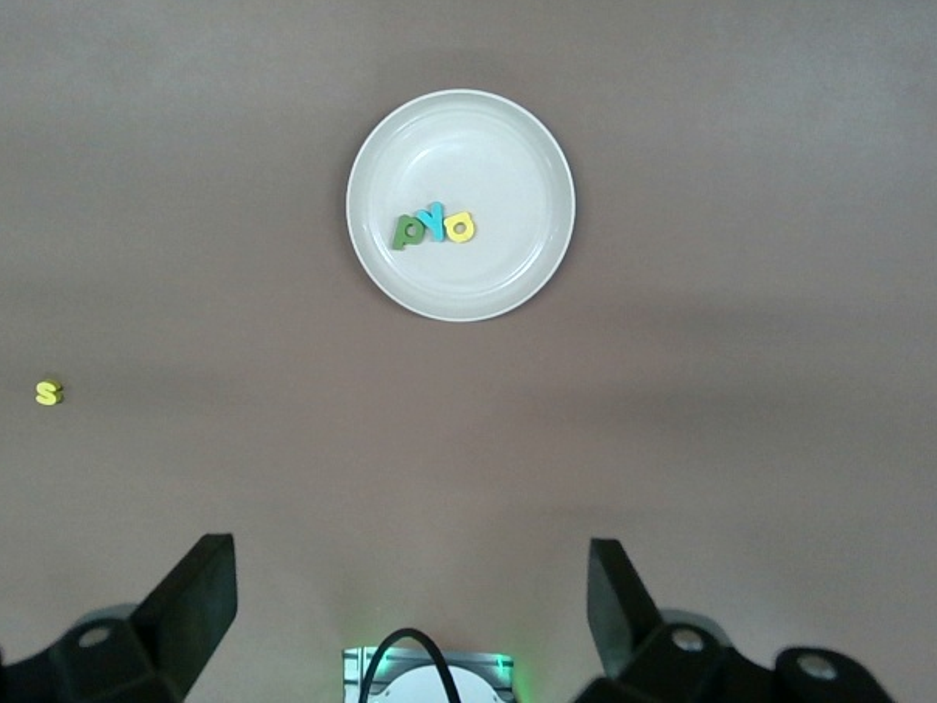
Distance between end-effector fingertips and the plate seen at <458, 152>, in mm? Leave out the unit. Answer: 421
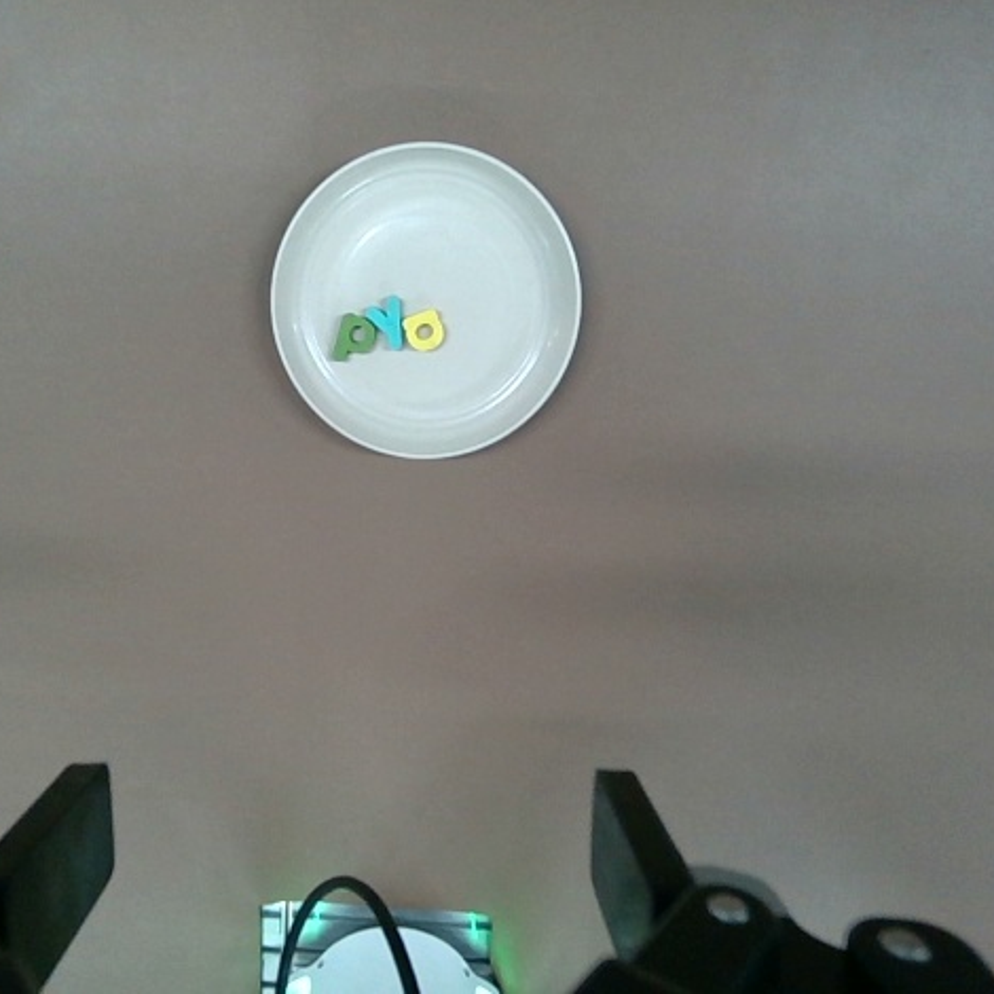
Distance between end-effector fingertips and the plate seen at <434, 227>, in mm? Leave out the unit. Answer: 429
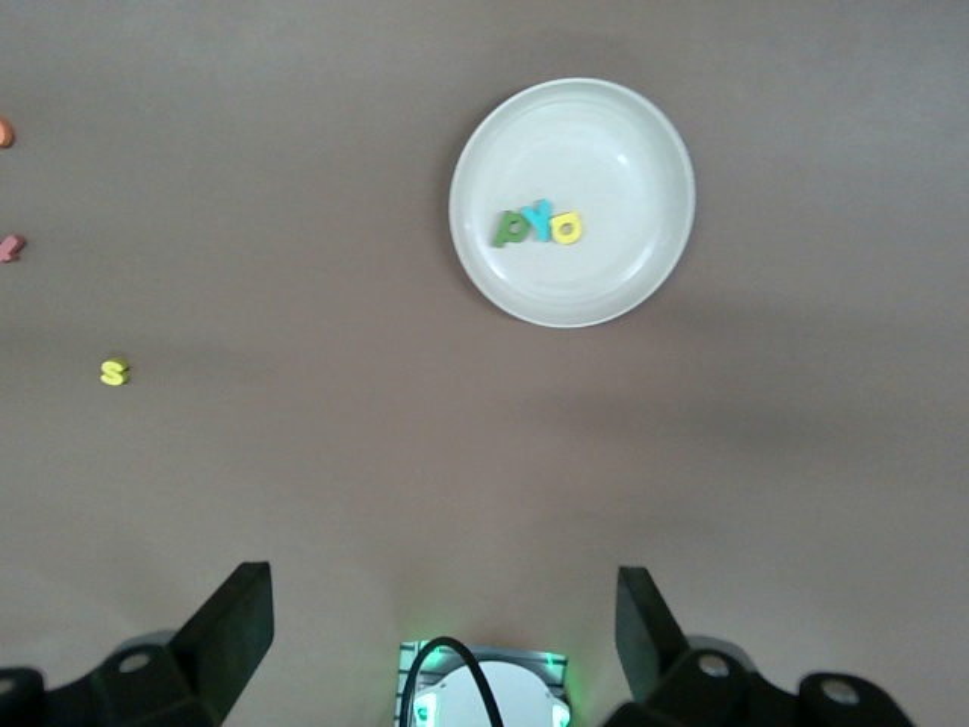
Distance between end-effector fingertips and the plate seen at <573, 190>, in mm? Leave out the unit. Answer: 394
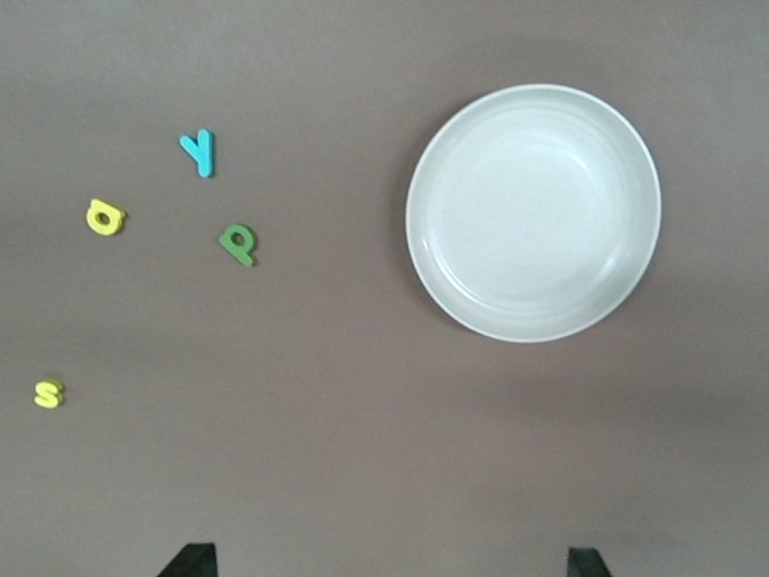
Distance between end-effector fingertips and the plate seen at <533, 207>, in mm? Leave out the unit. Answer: 366
